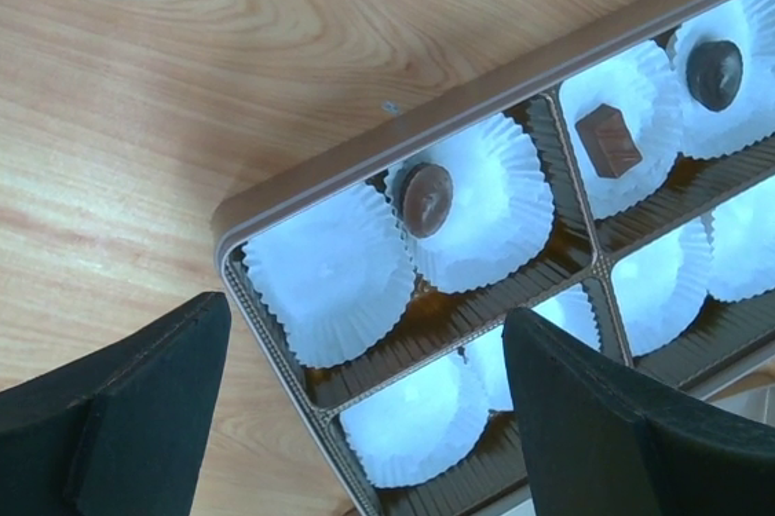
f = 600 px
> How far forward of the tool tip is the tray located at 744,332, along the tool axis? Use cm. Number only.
9.8
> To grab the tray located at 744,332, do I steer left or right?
right
